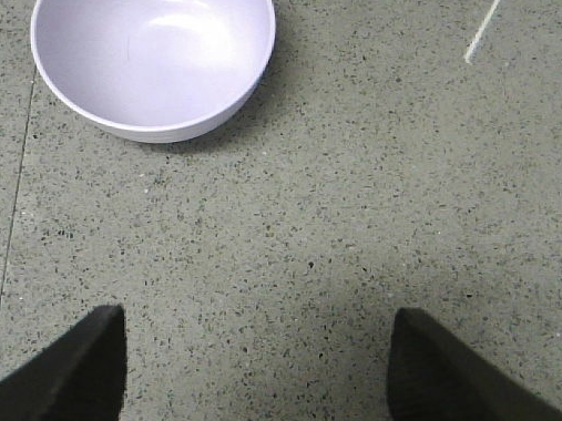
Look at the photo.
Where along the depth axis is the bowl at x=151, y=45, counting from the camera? approximately 34.8 cm
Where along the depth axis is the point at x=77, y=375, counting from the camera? approximately 8.7 cm
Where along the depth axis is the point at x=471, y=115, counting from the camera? approximately 35.7 cm
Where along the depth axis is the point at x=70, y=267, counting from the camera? approximately 31.0 cm
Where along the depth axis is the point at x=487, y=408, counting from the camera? approximately 8.1 cm
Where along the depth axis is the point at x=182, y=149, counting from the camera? approximately 33.6 cm
